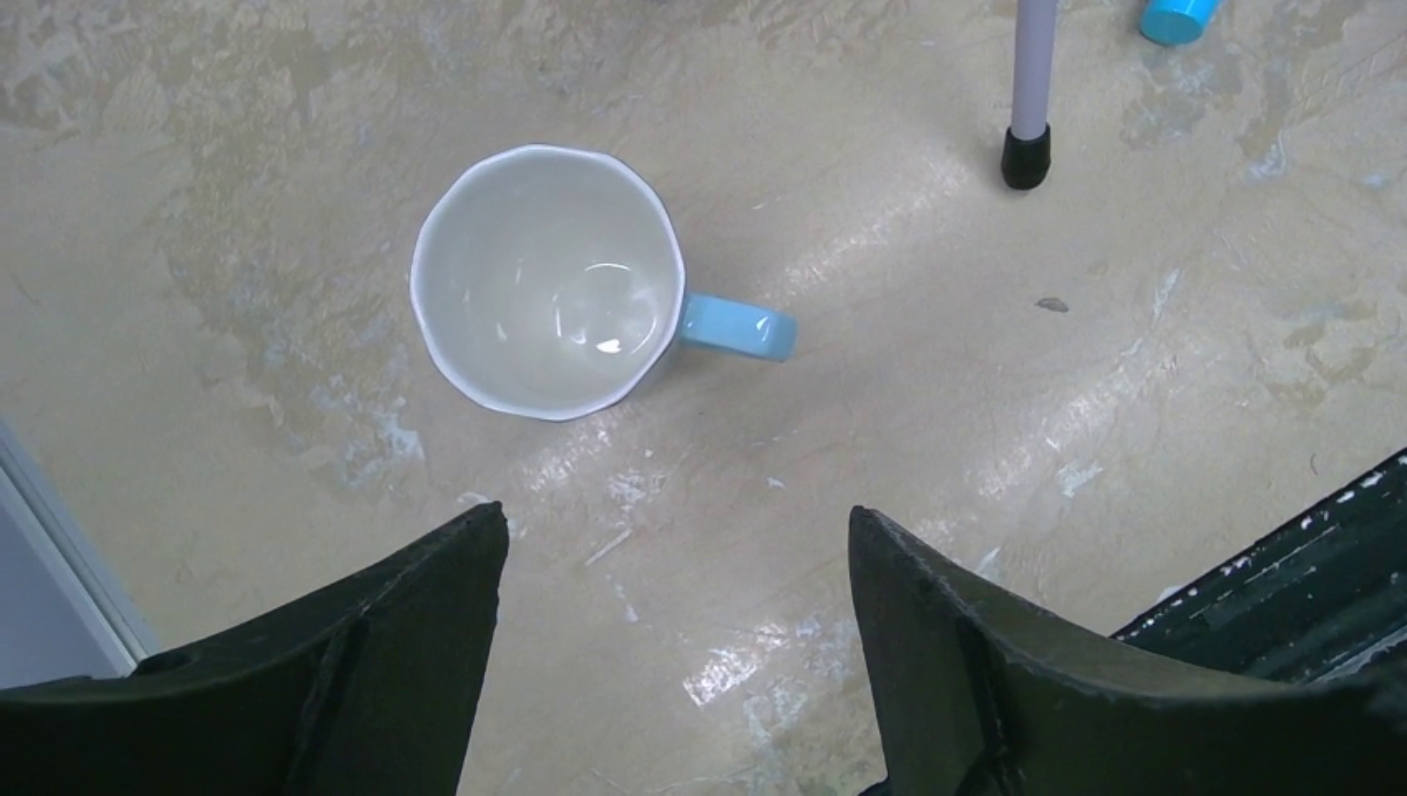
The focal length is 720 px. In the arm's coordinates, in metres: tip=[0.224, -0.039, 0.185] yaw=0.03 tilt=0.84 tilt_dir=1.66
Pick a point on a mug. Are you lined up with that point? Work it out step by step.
Mug: at (555, 305)
Going straight down, the gripper lands at: (717, 458)
Gap right in the image ≈ -0.072 m
Gap up in the image ≈ 0.067 m
Image right, in the arm's axes = (cos(yaw), sin(yaw)) = (cos(0.03), sin(0.03)) = (1.000, 0.030)
Image up, in the arm's axes = (-sin(yaw), cos(yaw)) = (-0.030, 1.000)
Move = gap right * image right + gap up * image up = -0.072 * (1.000, 0.030) + 0.067 * (-0.030, 1.000) = (-0.074, 0.065) m
Target = tip + move = (0.224, -0.039) + (-0.074, 0.065) = (0.150, 0.026) m
Distance to move = sqrt((-0.074)^2 + 0.065^2) = 0.098 m
Lined up (within 0.02 m)? 0.098 >= 0.02, so no
